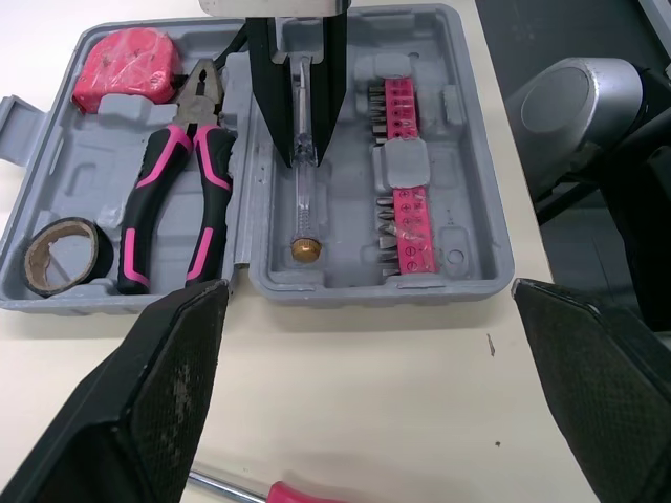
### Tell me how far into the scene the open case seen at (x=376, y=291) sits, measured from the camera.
0.179 m.

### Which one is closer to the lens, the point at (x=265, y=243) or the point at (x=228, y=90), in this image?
The point at (x=265, y=243) is nearer.

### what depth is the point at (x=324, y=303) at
Maybe 0.187 m.

